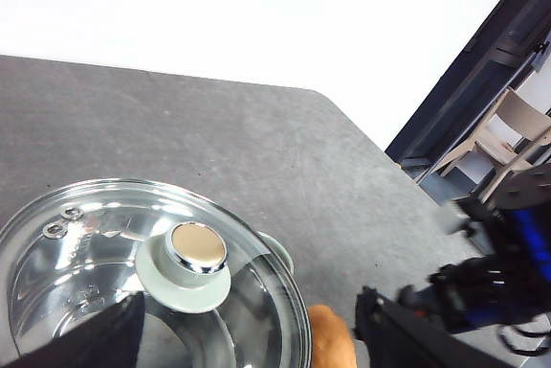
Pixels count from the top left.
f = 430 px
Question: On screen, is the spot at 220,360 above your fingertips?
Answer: no

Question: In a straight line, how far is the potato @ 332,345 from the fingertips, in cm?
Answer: about 37.6 centimeters

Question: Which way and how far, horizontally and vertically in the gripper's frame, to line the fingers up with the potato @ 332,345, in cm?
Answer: 8.8 centimeters to the right, 23.0 centimeters down

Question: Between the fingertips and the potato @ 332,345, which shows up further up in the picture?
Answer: the fingertips

